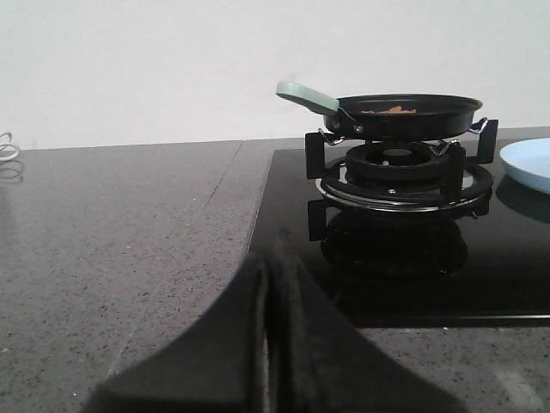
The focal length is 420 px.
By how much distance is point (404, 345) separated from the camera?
0.23 meters

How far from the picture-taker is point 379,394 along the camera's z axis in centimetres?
5.7

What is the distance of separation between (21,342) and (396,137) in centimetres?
32.9

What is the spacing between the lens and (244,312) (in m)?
0.09

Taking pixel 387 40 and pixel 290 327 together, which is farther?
pixel 387 40

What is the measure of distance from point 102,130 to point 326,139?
49.0cm

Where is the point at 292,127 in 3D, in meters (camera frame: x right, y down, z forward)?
(0.030, -0.105, 0.743)

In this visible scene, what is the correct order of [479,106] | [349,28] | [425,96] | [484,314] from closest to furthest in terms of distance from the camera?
1. [484,314]
2. [479,106]
3. [425,96]
4. [349,28]

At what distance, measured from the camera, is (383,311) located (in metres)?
0.26

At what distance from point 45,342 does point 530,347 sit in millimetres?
280

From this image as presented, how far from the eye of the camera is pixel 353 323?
25.1 centimetres

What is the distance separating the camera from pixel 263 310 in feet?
0.31

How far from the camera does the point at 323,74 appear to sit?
70.6 centimetres

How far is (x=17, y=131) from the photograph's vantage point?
0.77 meters

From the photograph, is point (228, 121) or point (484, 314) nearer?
point (484, 314)

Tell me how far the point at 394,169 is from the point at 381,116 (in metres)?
0.06

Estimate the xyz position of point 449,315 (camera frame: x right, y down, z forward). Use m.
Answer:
(0.104, 0.076, 0.253)

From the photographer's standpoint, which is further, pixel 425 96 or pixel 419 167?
pixel 425 96

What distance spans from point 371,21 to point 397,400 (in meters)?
0.69

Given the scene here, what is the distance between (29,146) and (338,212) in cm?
64.3

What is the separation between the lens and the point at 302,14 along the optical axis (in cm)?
67.5

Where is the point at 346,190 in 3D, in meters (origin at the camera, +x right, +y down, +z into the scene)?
(0.071, 0.003, 0.420)

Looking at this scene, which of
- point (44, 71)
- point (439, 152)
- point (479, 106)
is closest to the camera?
point (439, 152)
